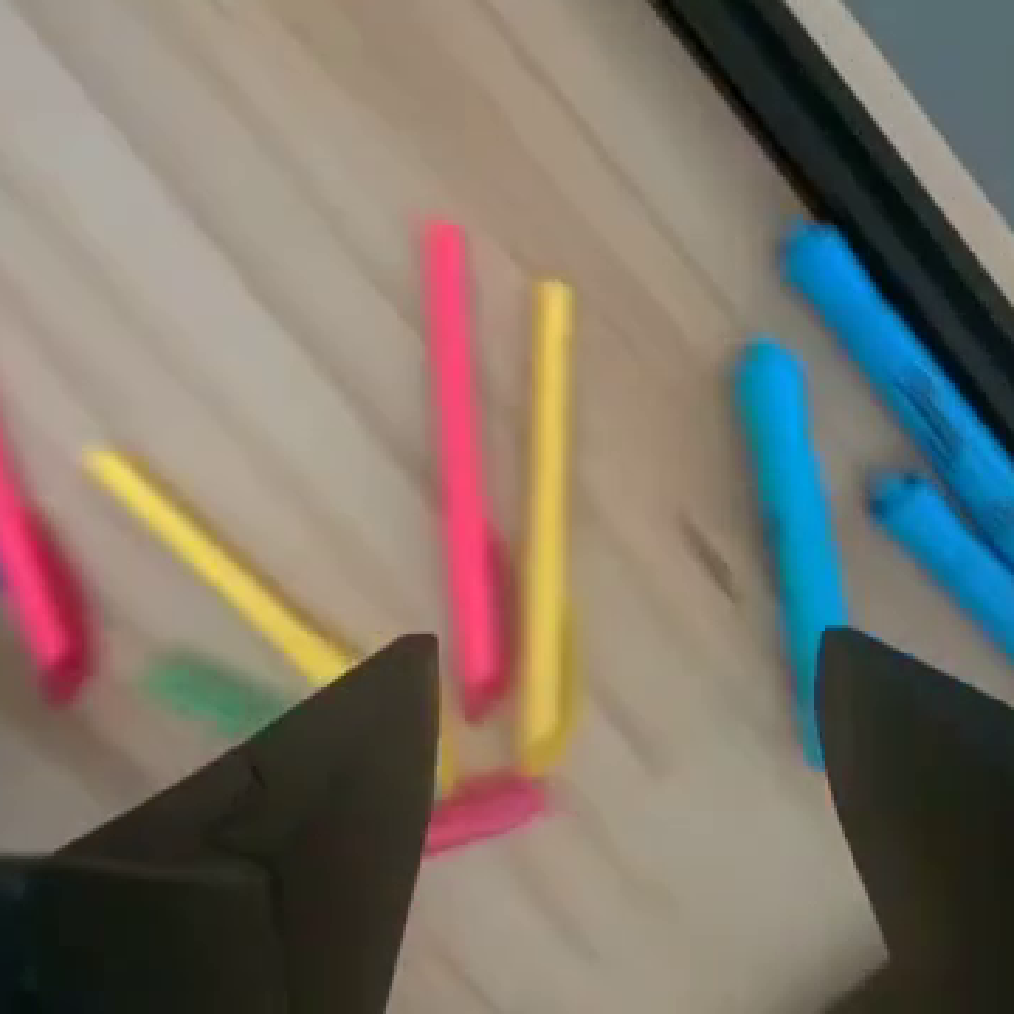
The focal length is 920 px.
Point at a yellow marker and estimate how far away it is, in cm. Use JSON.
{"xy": [545, 680], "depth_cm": 25.5}
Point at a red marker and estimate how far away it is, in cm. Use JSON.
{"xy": [43, 609], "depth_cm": 25.0}
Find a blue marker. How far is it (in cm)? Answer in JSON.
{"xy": [1009, 511], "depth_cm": 24.9}
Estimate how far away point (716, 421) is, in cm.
25.9
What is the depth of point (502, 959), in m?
0.28
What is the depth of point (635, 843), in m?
0.27
